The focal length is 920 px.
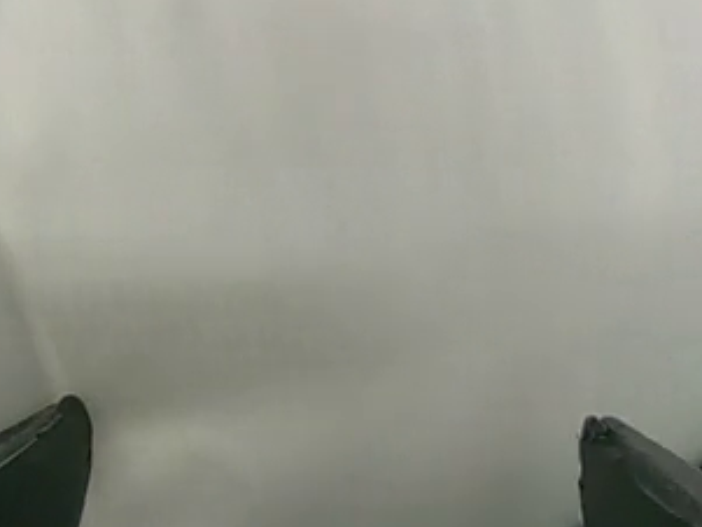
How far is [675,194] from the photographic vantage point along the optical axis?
8.49 inches

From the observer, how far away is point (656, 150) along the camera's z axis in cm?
21.3

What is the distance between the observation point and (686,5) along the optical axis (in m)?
0.215

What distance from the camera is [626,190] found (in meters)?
0.209

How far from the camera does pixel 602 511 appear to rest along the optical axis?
0.135 metres
